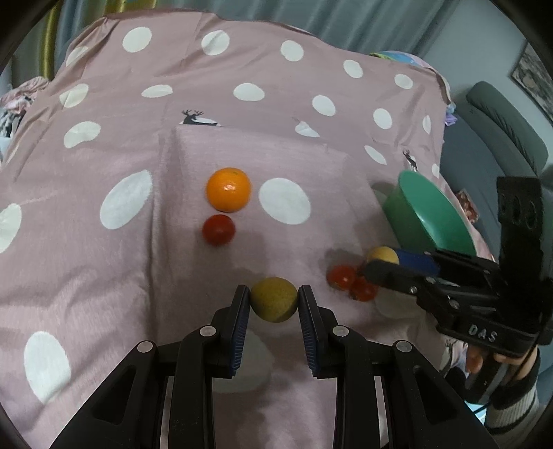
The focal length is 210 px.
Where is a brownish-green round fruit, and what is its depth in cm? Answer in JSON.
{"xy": [273, 299], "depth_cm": 10.7}
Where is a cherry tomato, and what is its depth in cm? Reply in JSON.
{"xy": [219, 228], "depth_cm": 18.5}
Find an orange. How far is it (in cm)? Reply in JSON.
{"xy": [229, 186], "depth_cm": 19.7}
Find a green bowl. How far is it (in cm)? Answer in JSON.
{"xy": [425, 209], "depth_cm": 33.9}
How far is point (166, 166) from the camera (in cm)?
19.3
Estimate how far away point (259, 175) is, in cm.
26.7
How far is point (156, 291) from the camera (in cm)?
14.1
